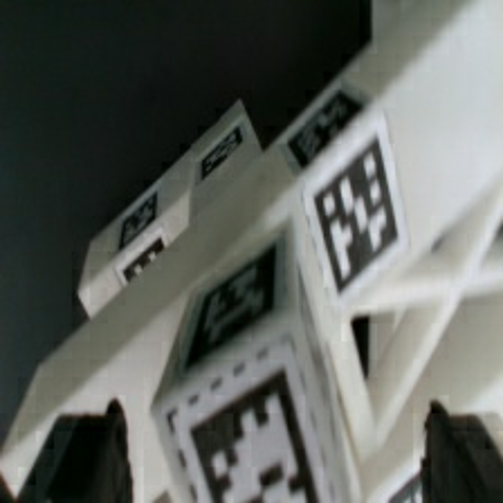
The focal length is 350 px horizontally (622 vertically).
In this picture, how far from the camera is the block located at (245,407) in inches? 2.6 in.
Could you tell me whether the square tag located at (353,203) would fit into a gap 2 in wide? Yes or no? Yes.
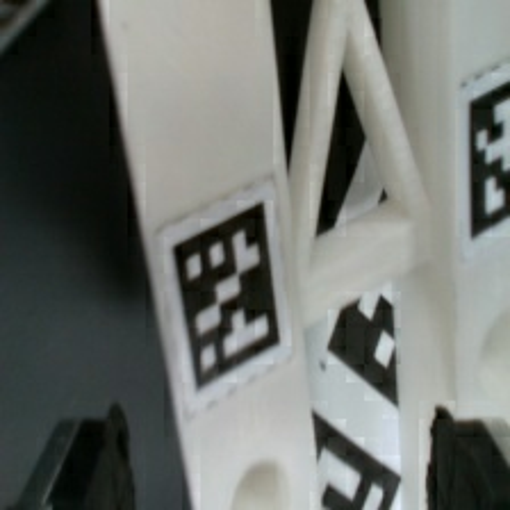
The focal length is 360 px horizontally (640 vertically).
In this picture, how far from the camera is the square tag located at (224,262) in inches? 3.0 in.
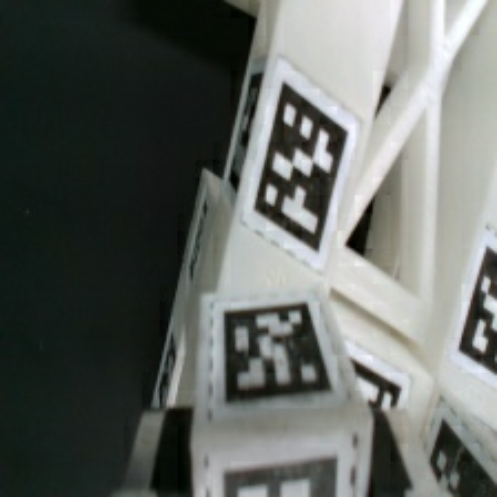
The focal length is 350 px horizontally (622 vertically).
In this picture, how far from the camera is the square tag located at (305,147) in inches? 3.9 in.
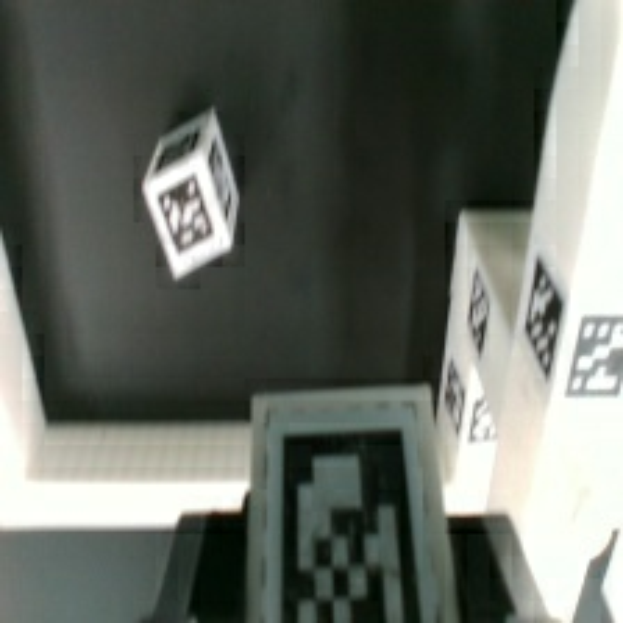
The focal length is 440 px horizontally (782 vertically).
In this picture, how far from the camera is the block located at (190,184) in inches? 8.0 in.
